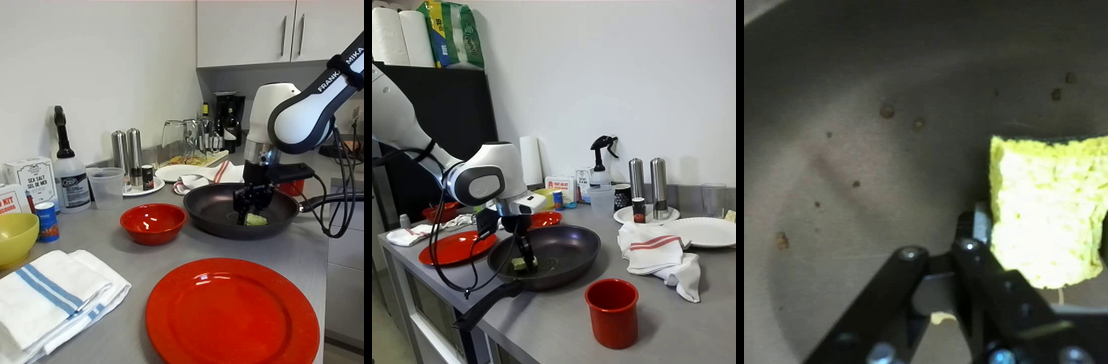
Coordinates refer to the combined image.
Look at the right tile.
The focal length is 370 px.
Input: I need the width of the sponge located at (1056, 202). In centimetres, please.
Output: 4.5 cm
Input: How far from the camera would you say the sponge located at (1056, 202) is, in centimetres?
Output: 14.0 cm
